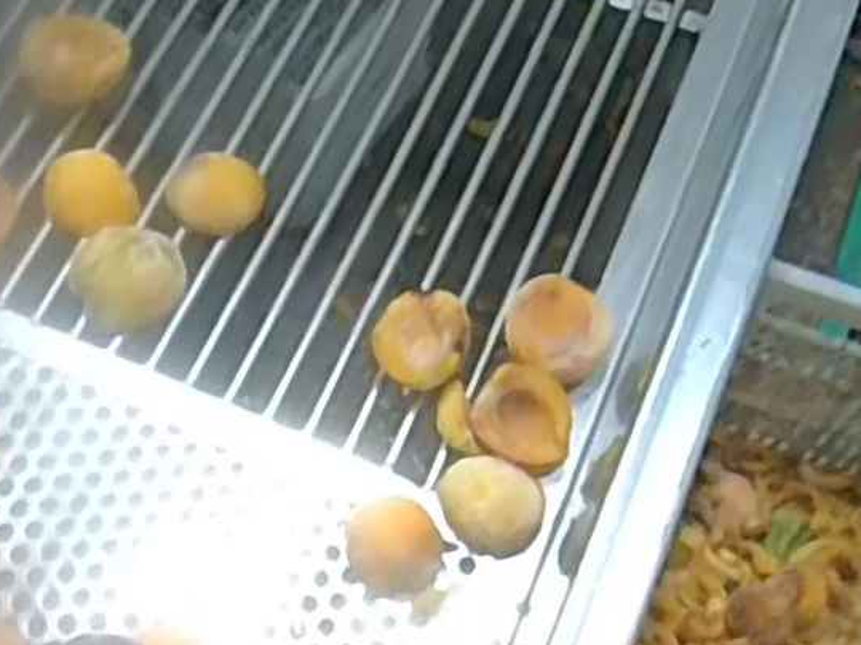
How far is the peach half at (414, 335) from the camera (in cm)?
64.5
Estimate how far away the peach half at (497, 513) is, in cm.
60.7
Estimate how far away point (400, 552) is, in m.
0.579
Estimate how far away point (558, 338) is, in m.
0.632
